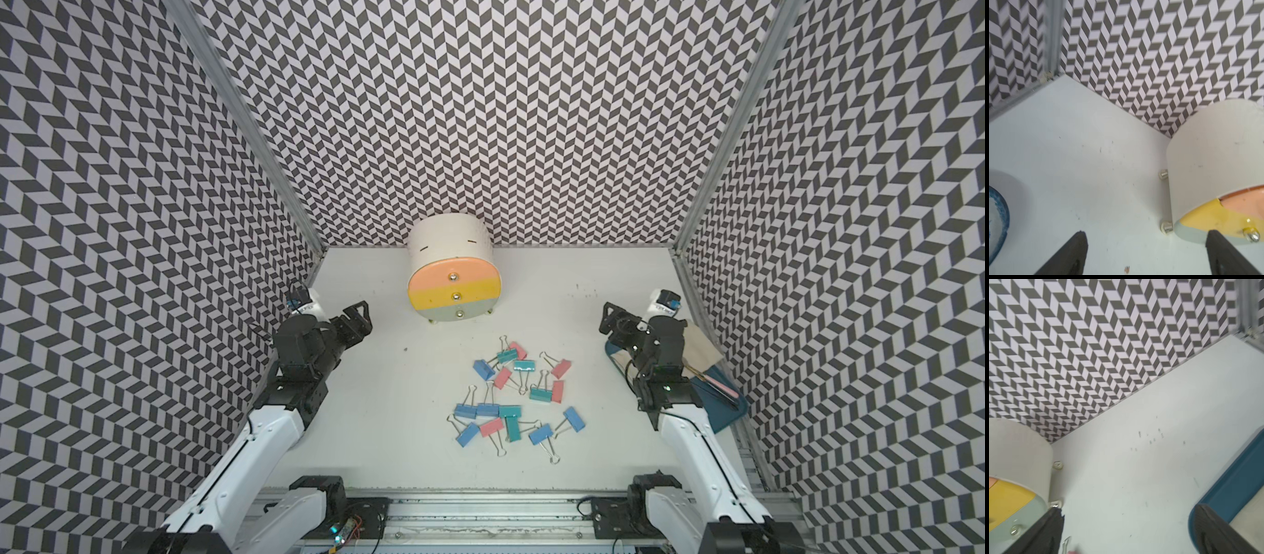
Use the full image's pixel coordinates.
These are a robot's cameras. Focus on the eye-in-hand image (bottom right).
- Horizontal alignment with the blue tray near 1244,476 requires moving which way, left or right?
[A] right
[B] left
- A
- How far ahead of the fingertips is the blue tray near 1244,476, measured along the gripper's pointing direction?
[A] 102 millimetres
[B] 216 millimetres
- A
